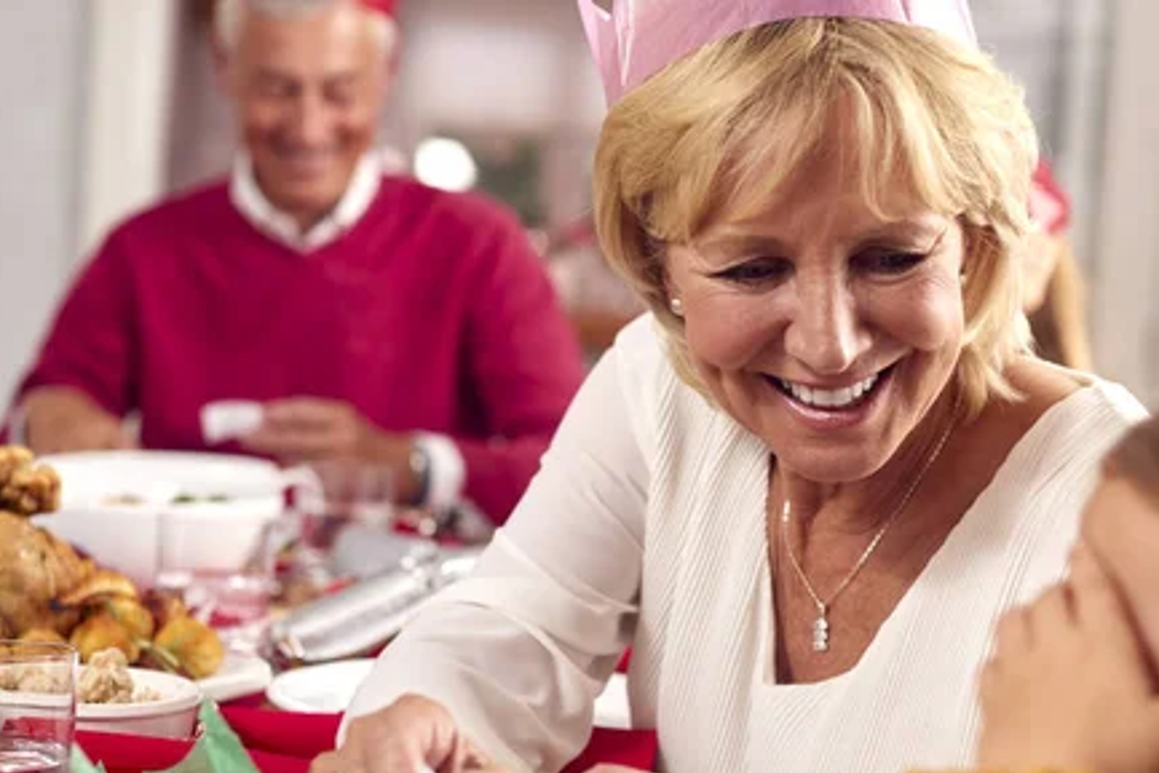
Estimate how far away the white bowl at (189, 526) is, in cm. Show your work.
Edge pixels: (44, 462), (306, 473)
Physical span ~ 22.8 cm
Span in pixels = sqrt((306 - 44)**2 + (473 - 462)**2) = 262 px
Focal length ~ 2050 px
Depth = focal length * physical span / span in pixels = 2050 * 22.8 / 262 = 178.4 cm
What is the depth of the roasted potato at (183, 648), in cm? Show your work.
Edge pixels: (155, 633), (224, 662)
Physical span ~ 5.6 cm
Span in pixels = sqrt((224 - 155)**2 + (662 - 633)**2) = 75 px
Depth = focal length * physical span / span in pixels = 2050 * 5.6 / 75 = 153.1 cm
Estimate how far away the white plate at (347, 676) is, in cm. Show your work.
Edge pixels: (269, 683), (629, 701)
Physical span ~ 27.4 cm
Span in pixels = sqrt((629 - 269)**2 + (701 - 683)**2) = 360 px
Depth = focal length * physical span / span in pixels = 2050 * 27.4 / 360 = 156.0 cm
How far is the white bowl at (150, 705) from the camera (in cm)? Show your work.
Edge pixels: (78, 703), (199, 714)
Physical span ~ 7.8 cm
Span in pixels = sqrt((199 - 78)**2 + (714 - 703)**2) = 121 px
Depth = focal length * physical span / span in pixels = 2050 * 7.8 / 121 = 132.1 cm
